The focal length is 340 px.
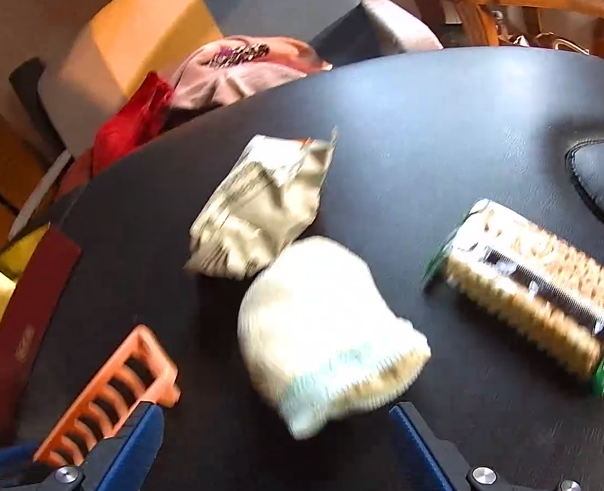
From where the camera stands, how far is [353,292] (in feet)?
0.45

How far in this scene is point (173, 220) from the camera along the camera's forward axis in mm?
289

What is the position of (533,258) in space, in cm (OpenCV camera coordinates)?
(10.7, 0.0, 12.9)

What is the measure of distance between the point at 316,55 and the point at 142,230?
700 mm

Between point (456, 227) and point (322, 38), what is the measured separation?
0.81 m

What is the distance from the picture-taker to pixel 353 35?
76.1cm

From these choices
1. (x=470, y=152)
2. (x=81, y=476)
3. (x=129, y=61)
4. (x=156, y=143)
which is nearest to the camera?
(x=81, y=476)

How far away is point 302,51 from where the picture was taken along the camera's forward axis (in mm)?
762

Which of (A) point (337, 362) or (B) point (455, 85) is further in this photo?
(B) point (455, 85)

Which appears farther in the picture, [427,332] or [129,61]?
[129,61]

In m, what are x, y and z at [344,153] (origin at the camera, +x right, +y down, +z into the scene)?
(0.033, -0.073, 0.257)

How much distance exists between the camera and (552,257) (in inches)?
4.93

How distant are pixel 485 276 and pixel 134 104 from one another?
97.6cm

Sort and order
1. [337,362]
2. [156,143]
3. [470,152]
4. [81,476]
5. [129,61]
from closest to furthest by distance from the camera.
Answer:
[81,476], [337,362], [470,152], [156,143], [129,61]

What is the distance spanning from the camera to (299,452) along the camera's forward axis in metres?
0.13

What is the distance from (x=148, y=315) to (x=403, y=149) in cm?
22.3

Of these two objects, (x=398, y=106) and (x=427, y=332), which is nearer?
(x=427, y=332)

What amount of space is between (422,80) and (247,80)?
32.2 cm

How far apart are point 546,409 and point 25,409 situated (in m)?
0.40

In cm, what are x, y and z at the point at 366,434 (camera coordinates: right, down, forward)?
(2.9, 7.9, 12.5)

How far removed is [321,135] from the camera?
286mm

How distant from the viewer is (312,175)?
17.6 centimetres

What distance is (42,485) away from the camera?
0.05m
